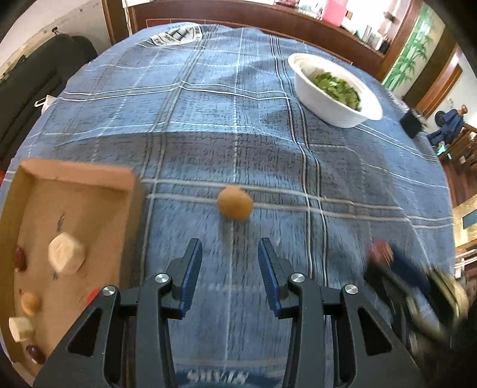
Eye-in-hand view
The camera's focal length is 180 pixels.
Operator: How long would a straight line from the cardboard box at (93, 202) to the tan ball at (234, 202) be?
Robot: about 134 millimetres
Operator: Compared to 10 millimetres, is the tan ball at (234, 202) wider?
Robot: yes
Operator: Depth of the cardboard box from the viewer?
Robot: about 142 millimetres
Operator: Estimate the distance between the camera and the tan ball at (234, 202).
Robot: about 140 millimetres
